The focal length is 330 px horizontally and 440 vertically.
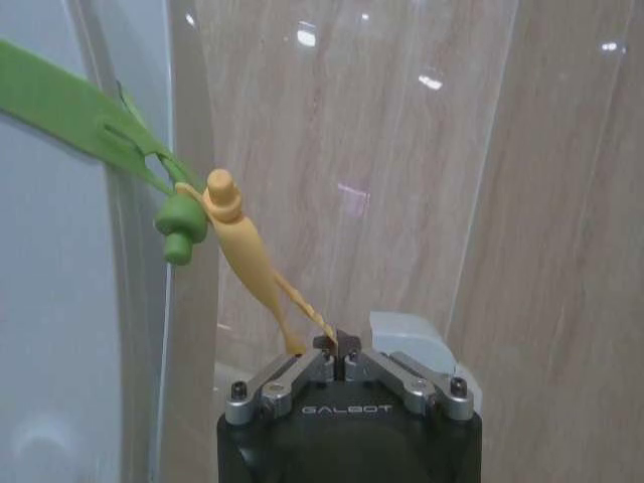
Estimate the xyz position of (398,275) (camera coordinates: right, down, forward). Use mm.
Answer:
(149, 41, 661)

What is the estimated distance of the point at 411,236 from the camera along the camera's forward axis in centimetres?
65.7

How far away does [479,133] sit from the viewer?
63.3cm

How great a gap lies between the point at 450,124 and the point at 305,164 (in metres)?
0.29

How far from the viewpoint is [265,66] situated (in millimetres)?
664

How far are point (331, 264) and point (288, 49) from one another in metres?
0.34

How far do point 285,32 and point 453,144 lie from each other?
1.229 ft

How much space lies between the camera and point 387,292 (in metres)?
0.67

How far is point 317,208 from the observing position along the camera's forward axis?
0.68 m

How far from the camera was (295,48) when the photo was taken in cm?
65.8

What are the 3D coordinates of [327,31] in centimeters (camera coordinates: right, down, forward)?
(0.5, -32.4, 65.0)

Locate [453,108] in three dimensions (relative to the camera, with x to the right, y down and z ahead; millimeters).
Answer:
(250, -205, 634)

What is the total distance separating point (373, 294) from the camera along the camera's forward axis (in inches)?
26.33

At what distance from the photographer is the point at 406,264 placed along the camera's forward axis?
0.66m

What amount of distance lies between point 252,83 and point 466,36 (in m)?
0.43

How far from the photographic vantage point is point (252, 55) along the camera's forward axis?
26.10 inches

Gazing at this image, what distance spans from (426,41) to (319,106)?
22.6 centimetres

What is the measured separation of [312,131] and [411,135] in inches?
7.76
